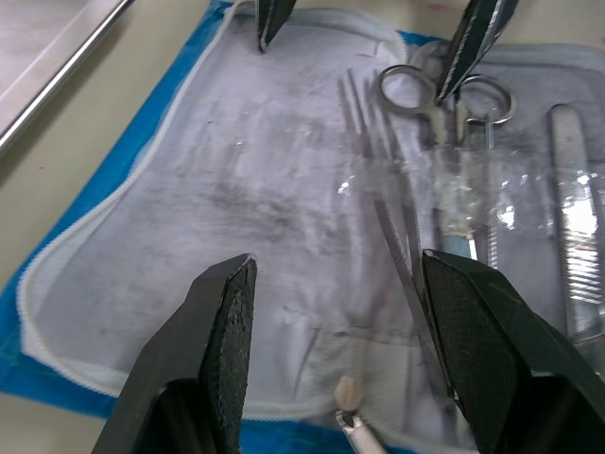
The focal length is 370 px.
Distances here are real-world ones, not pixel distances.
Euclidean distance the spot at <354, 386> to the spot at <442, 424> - 2.2cm.
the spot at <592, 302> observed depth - 10.2cm.
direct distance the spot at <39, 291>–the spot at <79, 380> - 2.6cm.
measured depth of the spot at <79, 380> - 8.5cm.
